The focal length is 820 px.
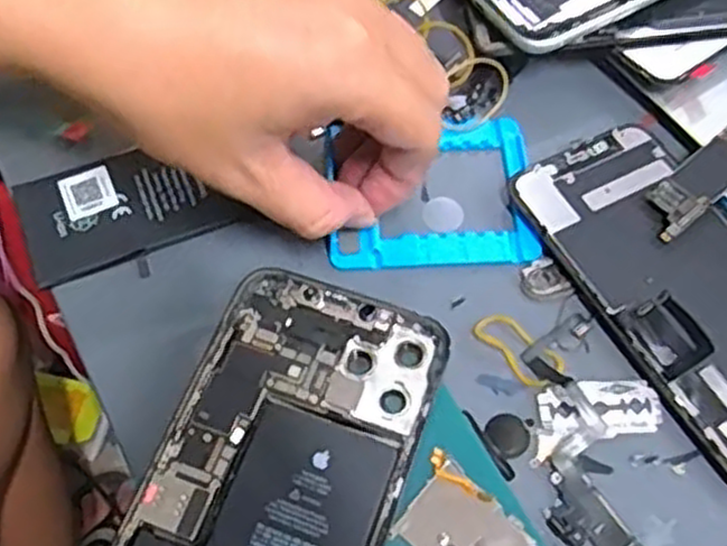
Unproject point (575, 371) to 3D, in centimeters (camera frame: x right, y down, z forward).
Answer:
(7.6, 3.6, 30.2)

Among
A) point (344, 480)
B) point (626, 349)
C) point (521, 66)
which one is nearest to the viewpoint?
point (344, 480)

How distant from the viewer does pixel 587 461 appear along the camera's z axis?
0.943 ft

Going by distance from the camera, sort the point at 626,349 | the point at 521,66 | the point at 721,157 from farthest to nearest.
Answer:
1. the point at 521,66
2. the point at 721,157
3. the point at 626,349

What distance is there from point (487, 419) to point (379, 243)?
0.080m

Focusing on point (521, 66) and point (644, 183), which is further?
point (521, 66)

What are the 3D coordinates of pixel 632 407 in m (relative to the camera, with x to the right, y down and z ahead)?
(0.095, 0.048, 0.296)

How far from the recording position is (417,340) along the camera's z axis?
0.286 meters

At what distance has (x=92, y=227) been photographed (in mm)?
329

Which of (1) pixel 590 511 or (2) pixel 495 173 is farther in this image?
(2) pixel 495 173

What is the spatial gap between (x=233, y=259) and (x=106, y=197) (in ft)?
0.196

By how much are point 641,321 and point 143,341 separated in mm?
184

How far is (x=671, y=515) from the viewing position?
279 mm

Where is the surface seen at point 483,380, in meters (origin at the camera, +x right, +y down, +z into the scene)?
(0.043, 0.039, 0.302)

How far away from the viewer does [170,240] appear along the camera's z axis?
329 millimetres

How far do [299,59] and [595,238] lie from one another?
0.145m

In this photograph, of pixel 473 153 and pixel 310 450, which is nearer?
pixel 310 450

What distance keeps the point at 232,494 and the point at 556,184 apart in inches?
6.97

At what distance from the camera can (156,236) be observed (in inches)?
12.93

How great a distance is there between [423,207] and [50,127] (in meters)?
0.165

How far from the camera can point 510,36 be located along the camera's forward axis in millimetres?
350

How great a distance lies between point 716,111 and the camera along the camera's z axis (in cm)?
35.3

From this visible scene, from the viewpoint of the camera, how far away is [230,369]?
0.910 ft
